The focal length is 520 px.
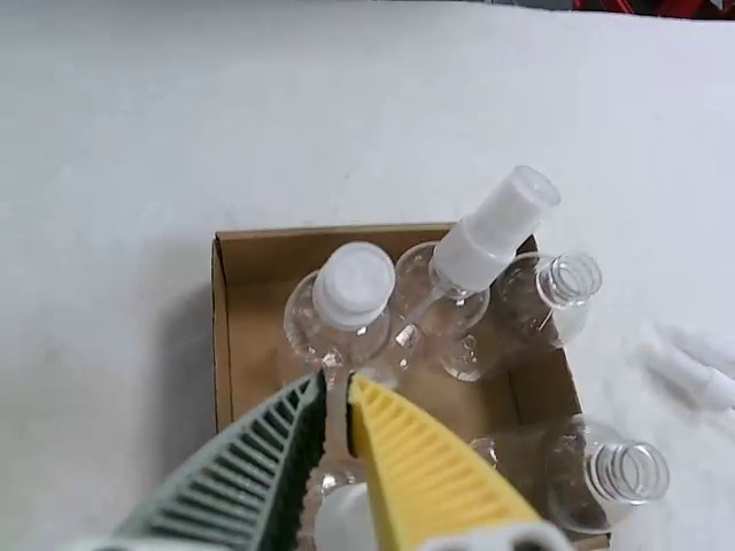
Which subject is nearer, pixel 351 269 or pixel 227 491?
pixel 227 491

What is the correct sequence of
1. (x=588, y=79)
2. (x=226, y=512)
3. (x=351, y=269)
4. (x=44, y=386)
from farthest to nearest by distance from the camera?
(x=588, y=79)
(x=44, y=386)
(x=351, y=269)
(x=226, y=512)

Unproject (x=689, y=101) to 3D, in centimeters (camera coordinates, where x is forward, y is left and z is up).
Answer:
(32.8, -20.8, 10.8)

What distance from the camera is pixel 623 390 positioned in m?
0.275

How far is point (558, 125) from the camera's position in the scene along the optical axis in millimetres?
304

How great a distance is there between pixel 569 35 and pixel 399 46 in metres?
0.111

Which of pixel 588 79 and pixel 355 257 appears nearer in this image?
pixel 355 257

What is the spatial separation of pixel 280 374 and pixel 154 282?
0.075 meters

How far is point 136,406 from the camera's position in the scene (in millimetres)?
232

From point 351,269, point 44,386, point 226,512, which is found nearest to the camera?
point 226,512

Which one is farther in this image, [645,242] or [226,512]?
[645,242]

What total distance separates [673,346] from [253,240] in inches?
9.24

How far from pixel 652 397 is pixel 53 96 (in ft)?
1.140

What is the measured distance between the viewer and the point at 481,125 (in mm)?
295

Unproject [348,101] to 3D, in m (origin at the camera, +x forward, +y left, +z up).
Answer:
(0.287, 0.007, 0.094)

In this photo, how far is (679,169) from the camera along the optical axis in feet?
1.032

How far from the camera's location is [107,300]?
243mm

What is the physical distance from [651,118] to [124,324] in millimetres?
320

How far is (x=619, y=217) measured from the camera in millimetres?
298

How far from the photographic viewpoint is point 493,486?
9.1cm

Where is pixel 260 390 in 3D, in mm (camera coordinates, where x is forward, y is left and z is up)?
(238, 46, -55)

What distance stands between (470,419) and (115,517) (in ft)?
0.538

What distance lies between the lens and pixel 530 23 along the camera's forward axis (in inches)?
12.47
